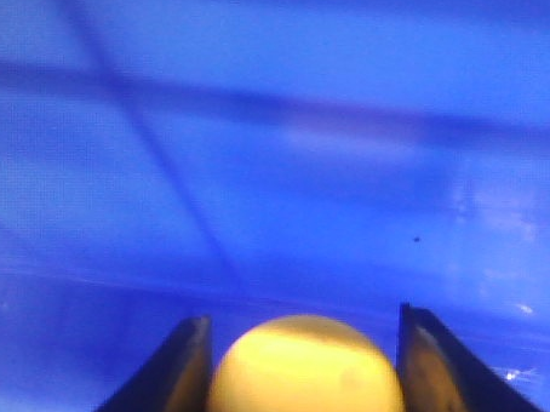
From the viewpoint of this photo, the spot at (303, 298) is 18.2cm away.
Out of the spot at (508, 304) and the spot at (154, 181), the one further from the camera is the spot at (508, 304).
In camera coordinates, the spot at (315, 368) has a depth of 10.3cm.
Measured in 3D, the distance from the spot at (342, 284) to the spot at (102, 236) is 6.5cm.
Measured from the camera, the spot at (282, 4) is 6.7cm away.
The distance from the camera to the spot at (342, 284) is 16.0cm.
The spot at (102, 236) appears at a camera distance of 16.1cm.
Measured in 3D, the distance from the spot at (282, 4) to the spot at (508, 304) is 11.5cm.
